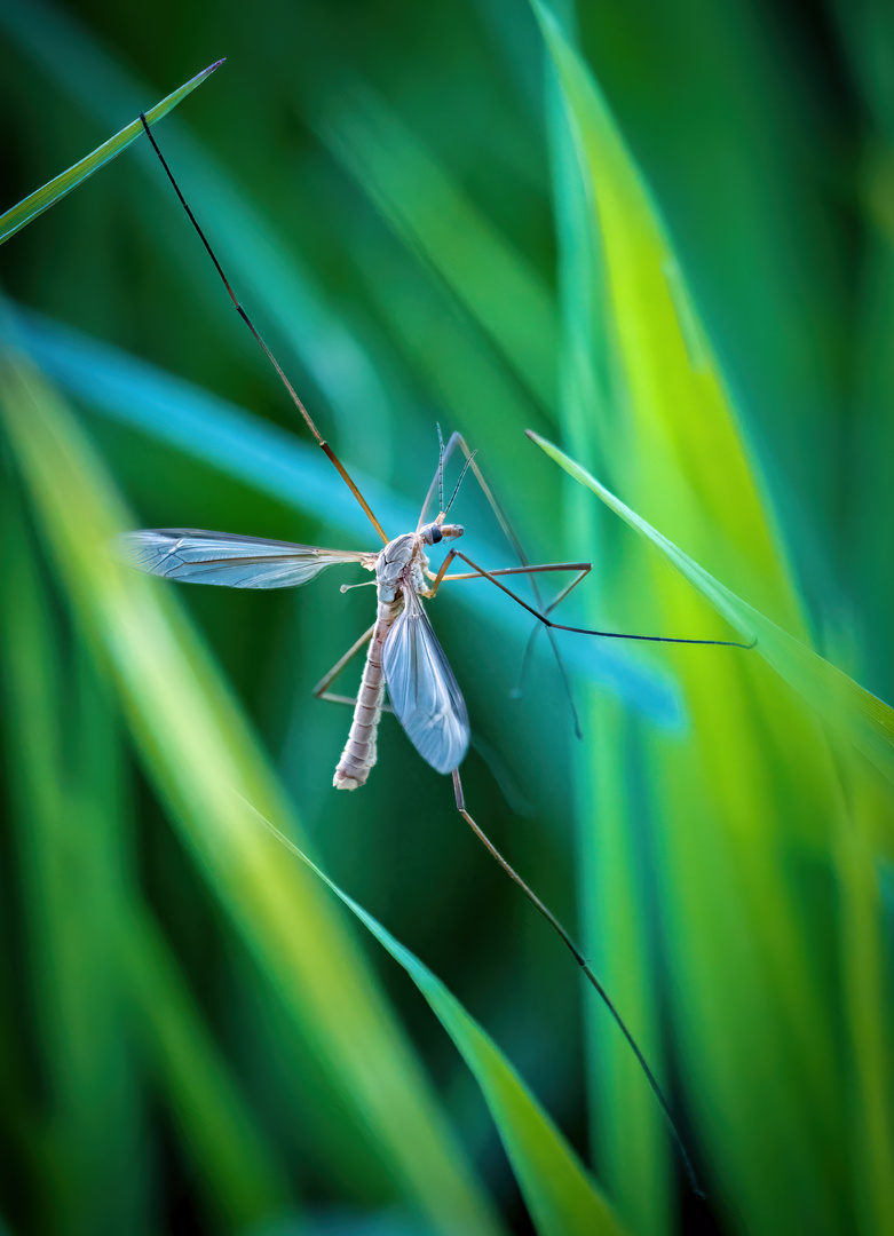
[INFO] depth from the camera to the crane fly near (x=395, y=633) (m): 0.048
